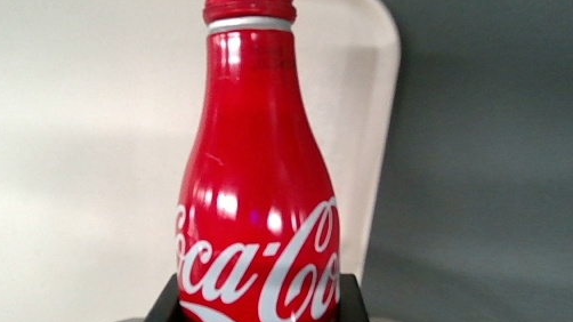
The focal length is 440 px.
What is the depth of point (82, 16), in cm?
23.6
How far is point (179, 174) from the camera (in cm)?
23.5
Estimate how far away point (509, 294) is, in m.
0.22
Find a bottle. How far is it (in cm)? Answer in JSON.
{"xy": [256, 211], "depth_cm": 11.2}
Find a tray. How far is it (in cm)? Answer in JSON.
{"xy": [61, 55], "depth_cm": 23.9}
